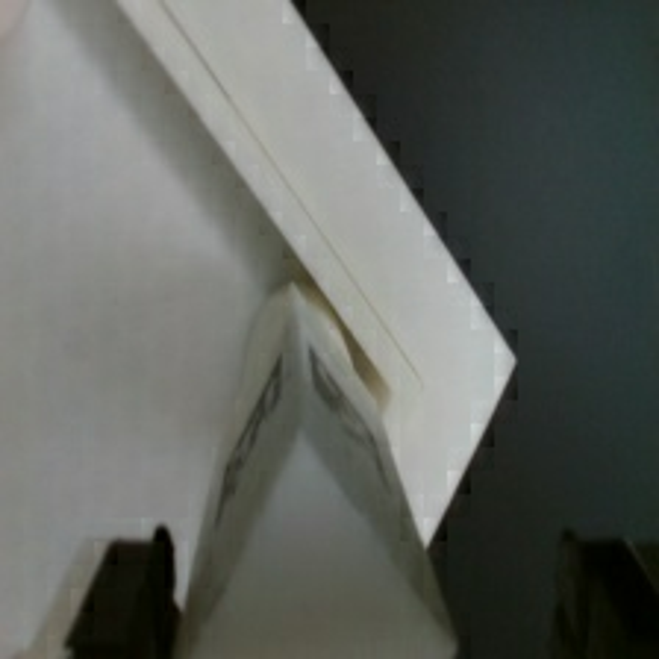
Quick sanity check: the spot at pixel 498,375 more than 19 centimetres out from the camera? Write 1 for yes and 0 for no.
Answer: 0
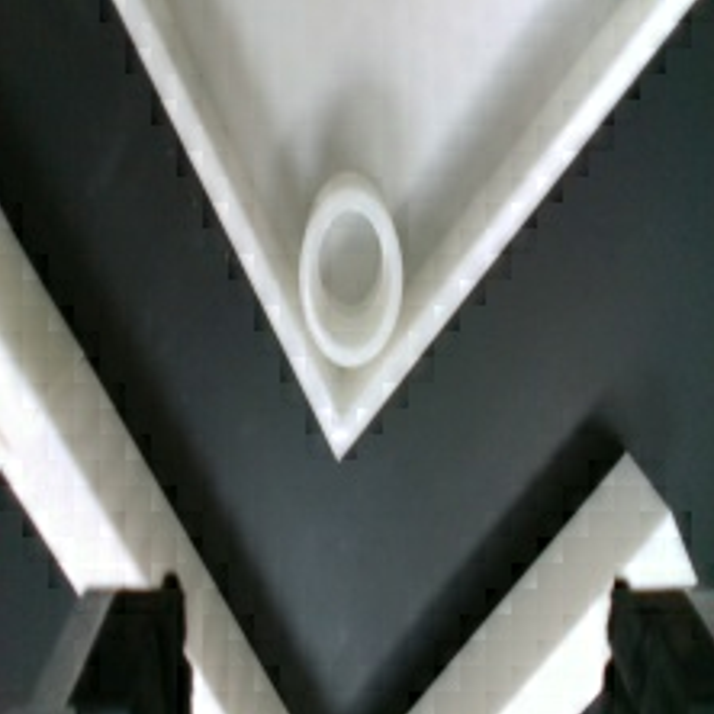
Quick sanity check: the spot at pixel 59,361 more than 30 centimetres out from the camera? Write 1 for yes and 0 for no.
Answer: 0
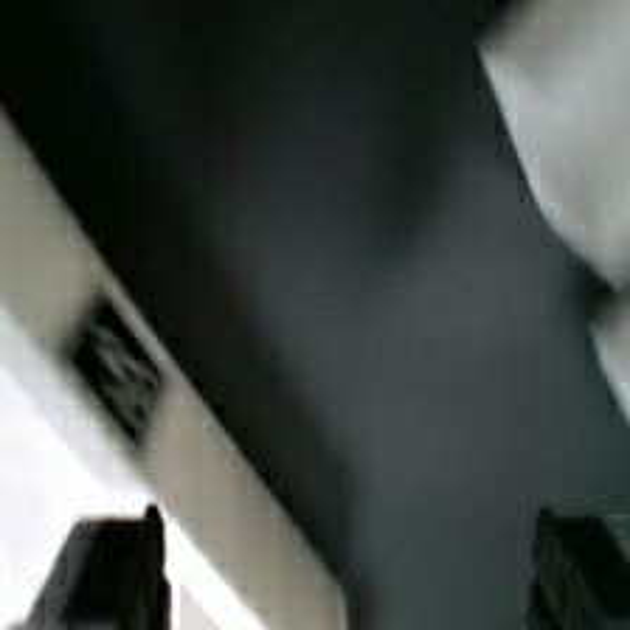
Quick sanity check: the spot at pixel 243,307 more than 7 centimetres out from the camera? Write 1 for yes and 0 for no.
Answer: 1
